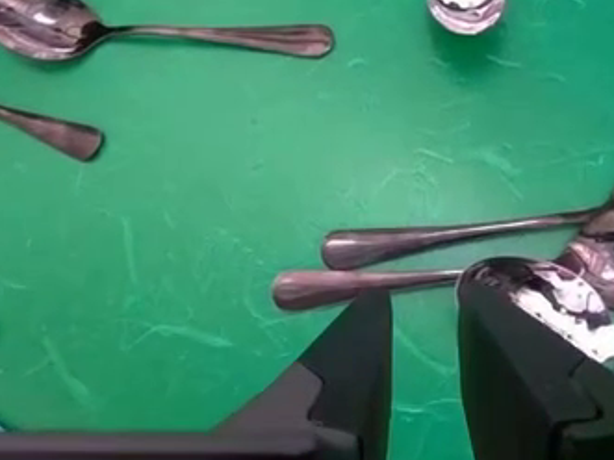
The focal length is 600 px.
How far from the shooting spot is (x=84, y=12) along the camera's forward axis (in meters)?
0.304

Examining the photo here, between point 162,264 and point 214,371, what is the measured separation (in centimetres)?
5.4

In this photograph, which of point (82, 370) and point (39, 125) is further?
point (39, 125)

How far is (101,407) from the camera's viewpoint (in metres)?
0.265

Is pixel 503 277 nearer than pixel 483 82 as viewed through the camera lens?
Yes

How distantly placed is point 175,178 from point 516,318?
0.220 metres

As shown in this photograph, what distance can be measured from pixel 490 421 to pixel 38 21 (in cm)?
29.4

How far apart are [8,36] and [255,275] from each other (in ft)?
0.564

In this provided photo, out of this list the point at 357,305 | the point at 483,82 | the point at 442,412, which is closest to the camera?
the point at 357,305

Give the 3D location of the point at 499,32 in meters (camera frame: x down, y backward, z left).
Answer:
(-0.091, -0.267, -0.089)

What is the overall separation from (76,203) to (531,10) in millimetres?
230

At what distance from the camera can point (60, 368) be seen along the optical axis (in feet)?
0.899

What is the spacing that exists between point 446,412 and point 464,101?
0.133 meters

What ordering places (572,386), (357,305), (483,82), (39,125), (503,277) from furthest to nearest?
(39,125), (483,82), (503,277), (357,305), (572,386)

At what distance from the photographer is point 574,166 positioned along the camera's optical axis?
245mm

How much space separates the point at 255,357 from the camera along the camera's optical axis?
0.256 metres

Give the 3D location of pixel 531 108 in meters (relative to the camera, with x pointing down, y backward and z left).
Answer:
(-0.053, -0.254, -0.098)

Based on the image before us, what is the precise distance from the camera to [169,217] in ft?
0.922

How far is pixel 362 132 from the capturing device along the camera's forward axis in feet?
0.885

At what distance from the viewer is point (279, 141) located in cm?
27.8

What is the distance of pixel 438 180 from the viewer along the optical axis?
256mm

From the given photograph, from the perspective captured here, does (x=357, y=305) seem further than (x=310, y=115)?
No

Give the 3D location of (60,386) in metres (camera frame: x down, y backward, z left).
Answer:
(0.067, -0.272, 0.105)
